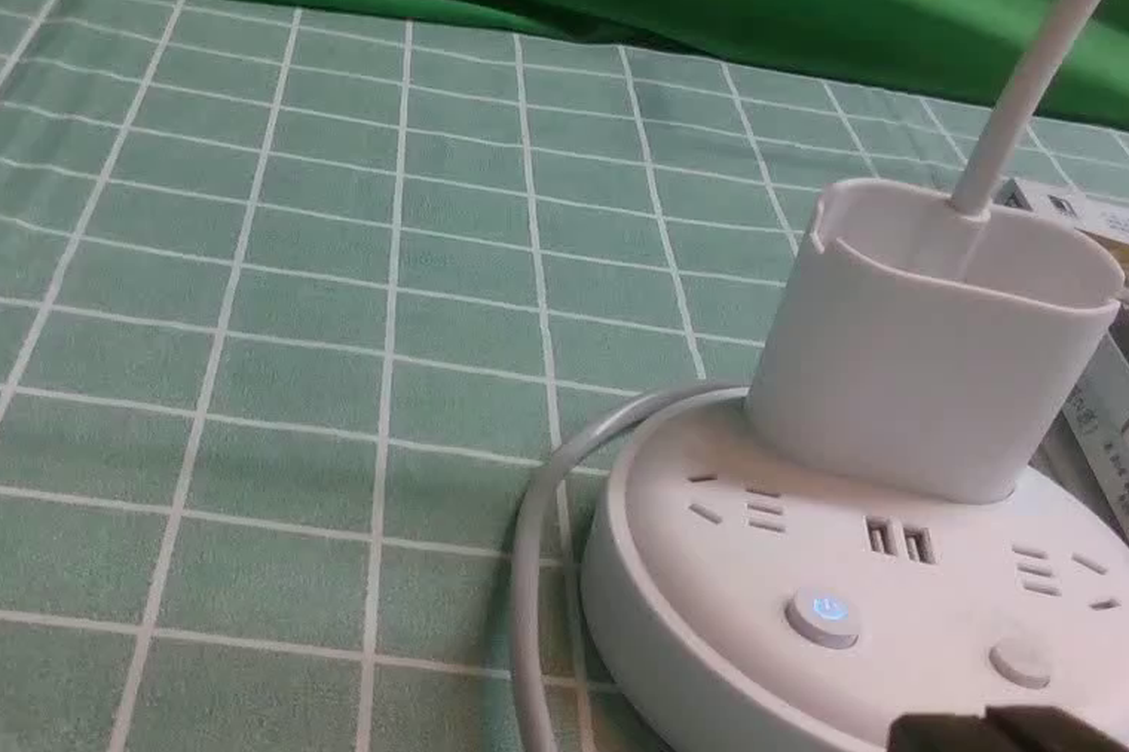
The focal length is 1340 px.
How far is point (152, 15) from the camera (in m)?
0.572
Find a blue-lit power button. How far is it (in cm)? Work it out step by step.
Pixel: (820, 614)
Edges: (789, 599), (858, 634)
Size in the image = sqrt((858 - 789)^2 + (634 - 599)^2) = 77 px
True size: about 1.6 cm
Distance from the camera = focal length * true size / size in the image = 1340 * 1.6 / 77 = 27.8 cm
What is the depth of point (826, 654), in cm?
27.9
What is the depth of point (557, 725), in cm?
29.7
